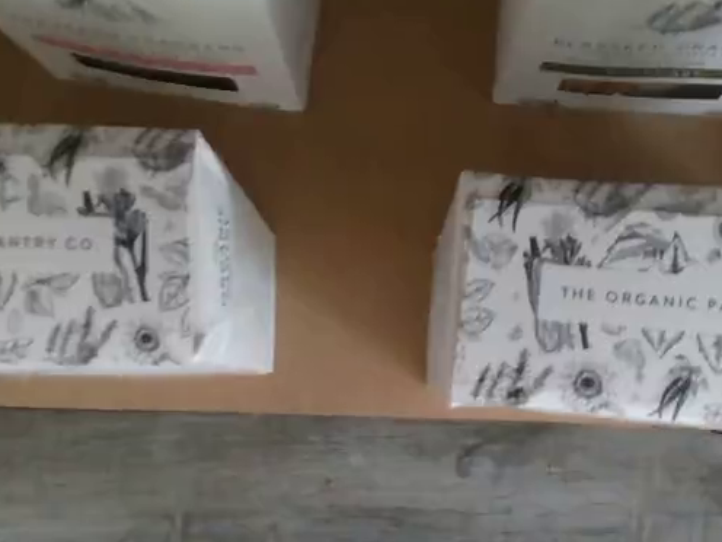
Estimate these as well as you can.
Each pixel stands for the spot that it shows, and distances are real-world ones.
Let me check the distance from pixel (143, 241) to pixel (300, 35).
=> ~7 inches
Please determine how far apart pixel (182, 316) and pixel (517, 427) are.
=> ~11 inches
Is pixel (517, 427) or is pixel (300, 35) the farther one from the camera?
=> pixel (517, 427)
